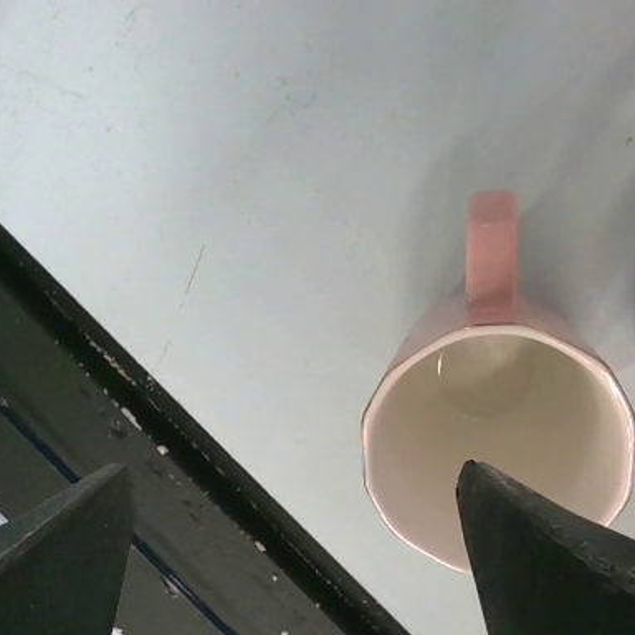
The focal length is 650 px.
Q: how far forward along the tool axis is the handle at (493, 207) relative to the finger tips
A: roughly 3.3 inches
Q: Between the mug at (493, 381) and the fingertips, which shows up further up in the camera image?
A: the mug at (493, 381)
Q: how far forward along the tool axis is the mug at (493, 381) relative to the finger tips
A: roughly 4.5 inches
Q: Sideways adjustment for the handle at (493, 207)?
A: right: 2.3 inches
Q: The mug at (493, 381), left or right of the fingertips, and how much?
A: right: 3.6 inches
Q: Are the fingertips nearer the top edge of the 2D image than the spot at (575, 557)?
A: yes
